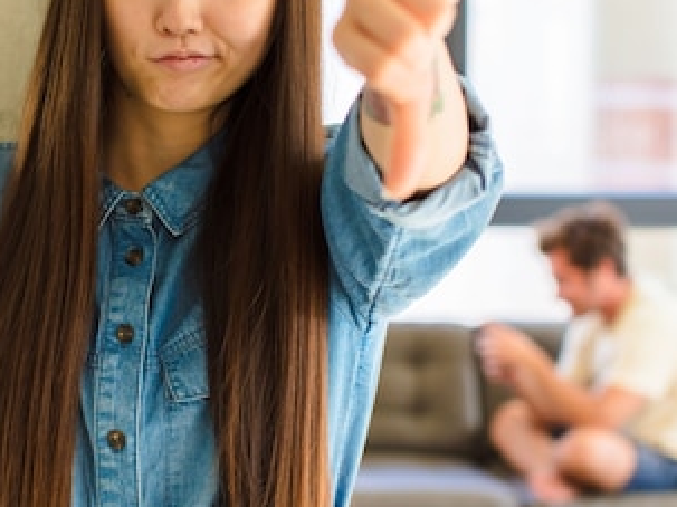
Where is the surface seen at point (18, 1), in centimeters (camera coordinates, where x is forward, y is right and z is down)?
(133, -28, -22)

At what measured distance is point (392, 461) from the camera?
174 inches

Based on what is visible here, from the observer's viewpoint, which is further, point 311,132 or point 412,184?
point 311,132

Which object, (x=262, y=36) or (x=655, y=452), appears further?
(x=655, y=452)

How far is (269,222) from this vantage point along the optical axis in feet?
3.56

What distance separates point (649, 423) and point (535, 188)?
1.33m

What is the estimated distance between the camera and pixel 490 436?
456 centimetres

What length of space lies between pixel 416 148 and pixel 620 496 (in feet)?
10.8

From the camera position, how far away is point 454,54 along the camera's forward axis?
16.7 feet

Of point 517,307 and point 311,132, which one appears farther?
point 517,307

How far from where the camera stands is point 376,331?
1.11 metres

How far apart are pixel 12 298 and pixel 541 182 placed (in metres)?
4.27

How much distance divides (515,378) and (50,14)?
129 inches

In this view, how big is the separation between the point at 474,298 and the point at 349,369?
4242mm

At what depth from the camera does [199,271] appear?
1123 millimetres

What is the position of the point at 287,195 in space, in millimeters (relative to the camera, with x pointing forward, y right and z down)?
(1086, -37, -41)

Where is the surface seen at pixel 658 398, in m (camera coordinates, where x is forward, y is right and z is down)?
(4.08, 0.83, 0.38)

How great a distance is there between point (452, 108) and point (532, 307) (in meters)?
4.51

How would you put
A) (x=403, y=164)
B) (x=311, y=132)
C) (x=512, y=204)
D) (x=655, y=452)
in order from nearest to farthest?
(x=403, y=164) < (x=311, y=132) < (x=655, y=452) < (x=512, y=204)

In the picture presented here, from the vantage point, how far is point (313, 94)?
1.09 meters

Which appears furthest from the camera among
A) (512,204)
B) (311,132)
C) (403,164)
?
(512,204)

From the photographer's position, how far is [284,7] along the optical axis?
1.07 meters

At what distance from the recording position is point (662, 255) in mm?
5341
